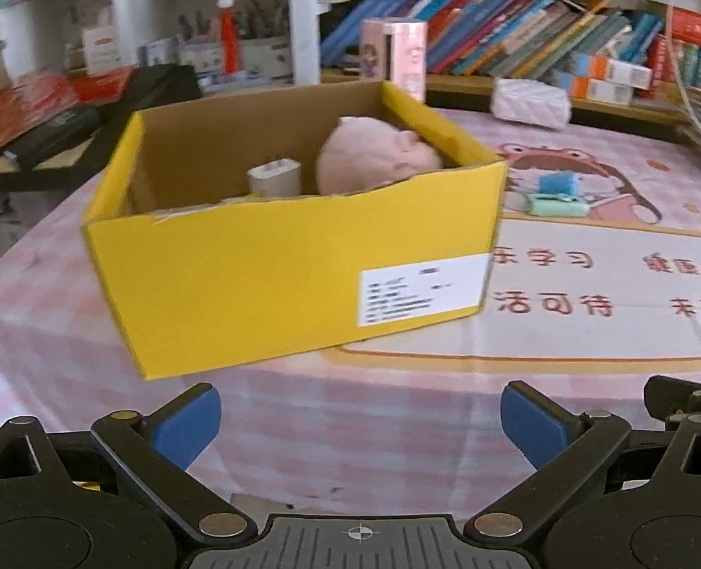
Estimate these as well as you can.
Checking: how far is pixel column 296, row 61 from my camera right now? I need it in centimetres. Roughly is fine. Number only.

73

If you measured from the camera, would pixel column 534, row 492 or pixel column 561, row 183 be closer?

pixel column 534, row 492

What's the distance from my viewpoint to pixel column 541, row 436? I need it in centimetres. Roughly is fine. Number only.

11

